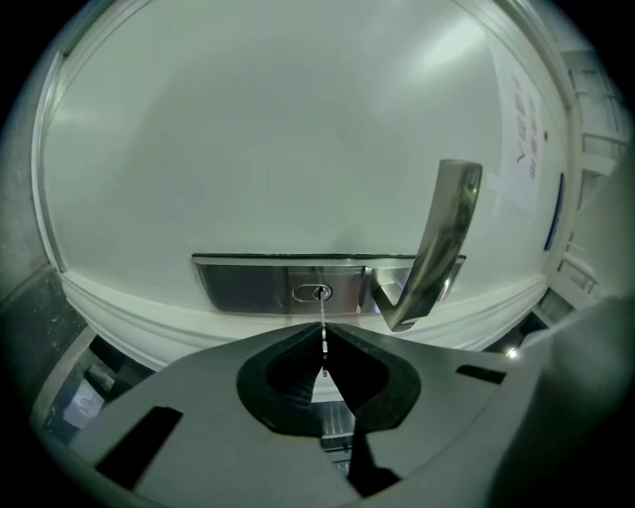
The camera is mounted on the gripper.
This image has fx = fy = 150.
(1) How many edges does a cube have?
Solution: A cube has 12 edges.
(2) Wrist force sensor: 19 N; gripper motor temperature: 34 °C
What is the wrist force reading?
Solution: 19 N
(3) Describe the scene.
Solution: A gripper with dark fingertips holds a thin metal item at a keyhole in a metal plate. The plate is mounted on a pale door, with a shiny lever handle to the right of the keyhole. A paper with reddish markings is on the door at the right, and the wide-angle view has dark corners.
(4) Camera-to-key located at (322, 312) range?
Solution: About 15.2 centimetres.
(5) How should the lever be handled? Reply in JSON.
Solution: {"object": "metal lever handle", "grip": "hold firmly near the free end", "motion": "turn smoothly about its pivot", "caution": "do not force it if it resists, as it may be locked"}
